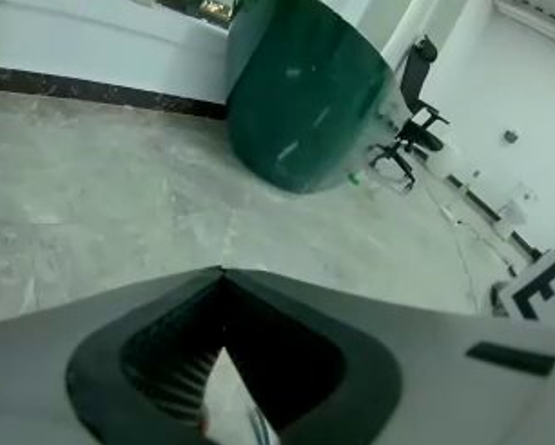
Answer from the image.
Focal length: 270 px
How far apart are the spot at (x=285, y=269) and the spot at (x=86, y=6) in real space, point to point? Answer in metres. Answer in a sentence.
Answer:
The estimated distance from the spot at (x=86, y=6) to the spot at (x=285, y=269) is 1.087 m.
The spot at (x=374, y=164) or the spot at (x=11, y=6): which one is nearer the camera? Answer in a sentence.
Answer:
Between the spot at (x=374, y=164) and the spot at (x=11, y=6), the one that comes first in depth is the spot at (x=11, y=6).
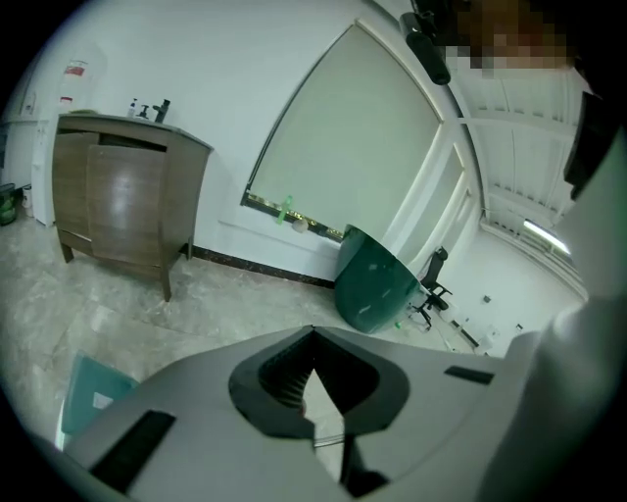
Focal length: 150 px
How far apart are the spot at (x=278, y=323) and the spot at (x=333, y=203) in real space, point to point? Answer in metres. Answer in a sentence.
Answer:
The estimated distance from the spot at (x=333, y=203) to the spot at (x=278, y=323) is 1.056 m.
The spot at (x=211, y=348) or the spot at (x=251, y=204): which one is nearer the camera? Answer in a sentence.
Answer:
Between the spot at (x=211, y=348) and the spot at (x=251, y=204), the one that comes first in depth is the spot at (x=211, y=348).
